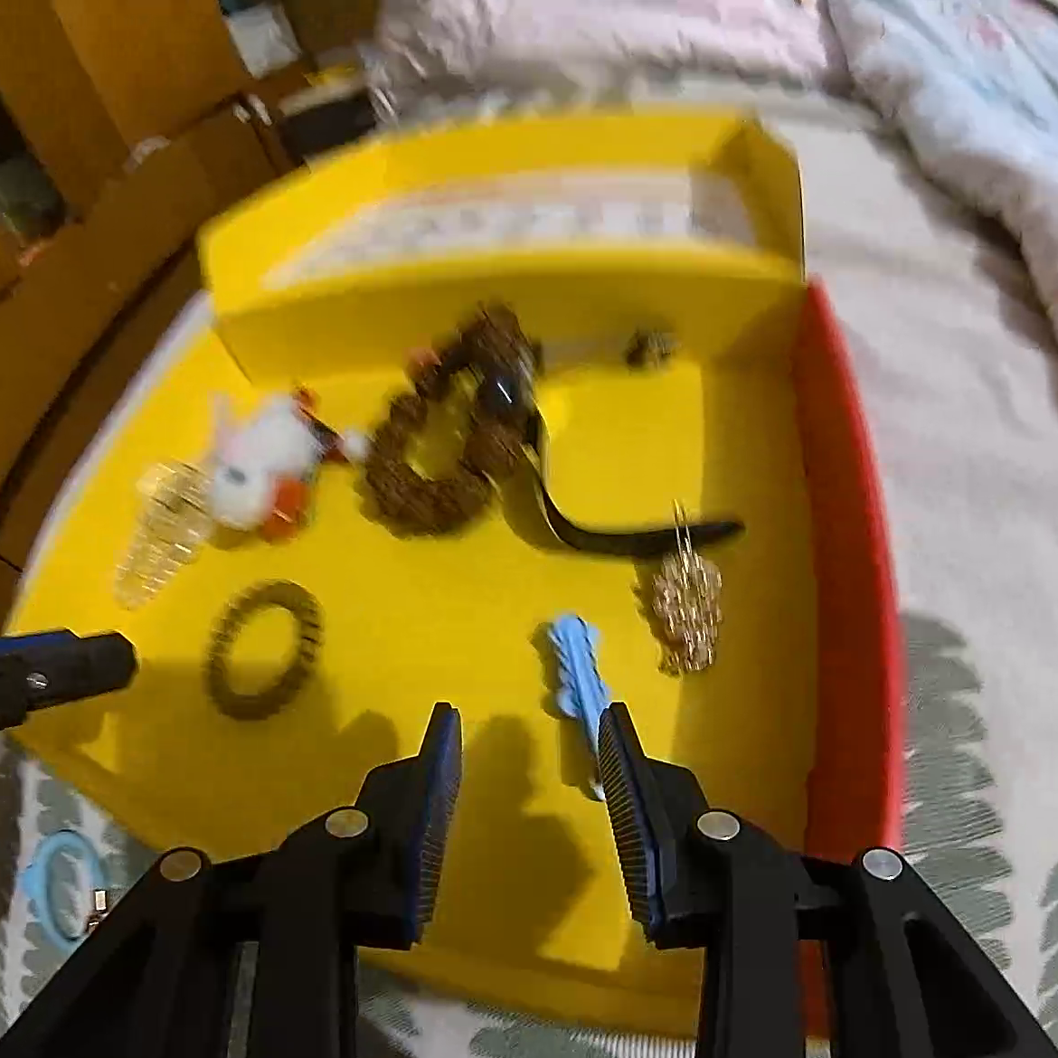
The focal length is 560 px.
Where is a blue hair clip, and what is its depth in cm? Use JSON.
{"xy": [574, 675], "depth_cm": 16.0}
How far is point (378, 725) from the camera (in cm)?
17.5
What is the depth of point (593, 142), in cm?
34.7
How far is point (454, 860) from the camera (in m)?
0.149
